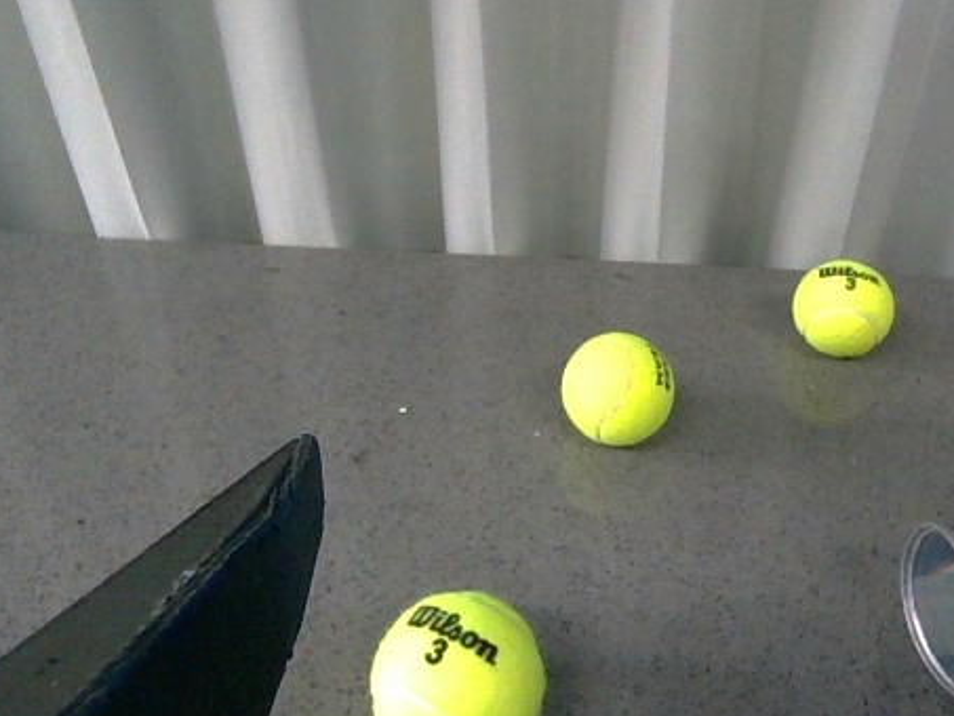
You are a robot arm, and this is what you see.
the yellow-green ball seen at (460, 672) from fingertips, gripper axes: Left 5.4 centimetres, down 20.5 centimetres, forward 12.1 centimetres
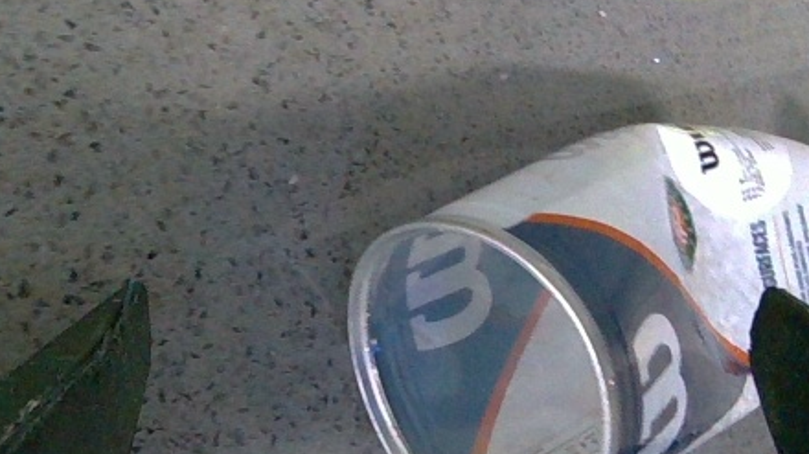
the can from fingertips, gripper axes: Right 3.9 centimetres, down 3.7 centimetres, forward 2.5 centimetres
